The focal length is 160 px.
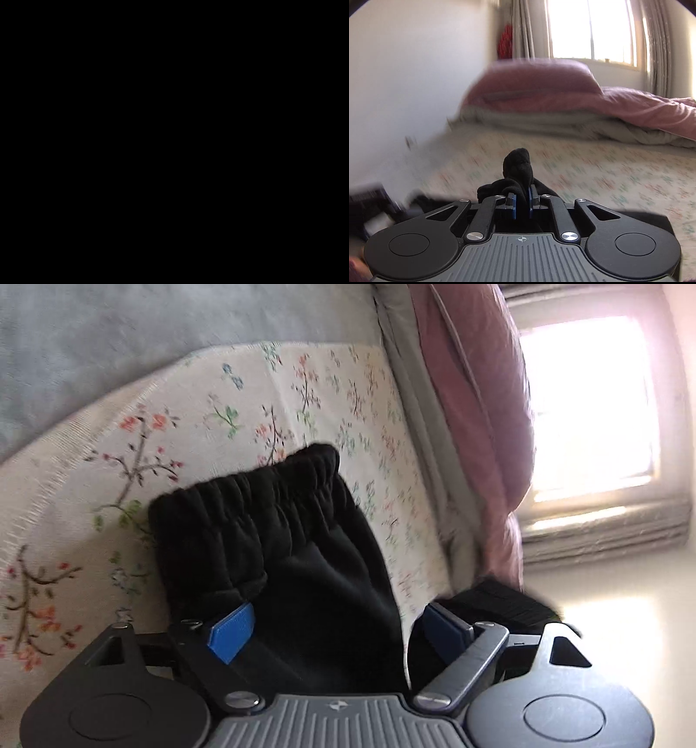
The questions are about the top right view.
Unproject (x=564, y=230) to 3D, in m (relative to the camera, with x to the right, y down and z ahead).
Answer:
(0.017, 0.033, 0.060)

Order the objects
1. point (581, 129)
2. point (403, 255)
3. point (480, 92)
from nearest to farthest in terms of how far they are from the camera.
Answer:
point (403, 255) < point (581, 129) < point (480, 92)

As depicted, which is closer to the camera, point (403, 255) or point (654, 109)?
point (403, 255)

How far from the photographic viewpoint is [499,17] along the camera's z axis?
1.764 m

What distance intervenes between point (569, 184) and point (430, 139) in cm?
59.1

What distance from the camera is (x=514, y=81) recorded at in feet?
2.275

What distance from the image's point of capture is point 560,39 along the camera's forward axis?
1880 millimetres

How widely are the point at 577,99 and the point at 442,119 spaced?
123.1cm

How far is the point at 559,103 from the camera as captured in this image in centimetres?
62.9

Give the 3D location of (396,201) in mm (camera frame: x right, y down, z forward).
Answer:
(-327, 130, 306)

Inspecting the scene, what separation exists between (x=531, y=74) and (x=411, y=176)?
24.72 inches

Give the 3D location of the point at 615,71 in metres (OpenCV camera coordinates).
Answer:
(1.275, -1.099, 1.795)

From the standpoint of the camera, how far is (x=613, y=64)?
1.766m

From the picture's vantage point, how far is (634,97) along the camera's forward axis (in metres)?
0.559

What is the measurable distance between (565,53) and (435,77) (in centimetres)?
175.0

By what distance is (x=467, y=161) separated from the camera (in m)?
0.486

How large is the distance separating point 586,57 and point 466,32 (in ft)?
5.291

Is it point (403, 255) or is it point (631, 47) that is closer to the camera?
point (403, 255)

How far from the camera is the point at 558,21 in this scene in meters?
1.725

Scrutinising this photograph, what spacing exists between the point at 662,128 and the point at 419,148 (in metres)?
0.996

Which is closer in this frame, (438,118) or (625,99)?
(625,99)

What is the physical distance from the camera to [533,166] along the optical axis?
0.452 metres

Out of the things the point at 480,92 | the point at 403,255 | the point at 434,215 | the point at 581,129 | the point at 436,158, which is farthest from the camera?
the point at 480,92
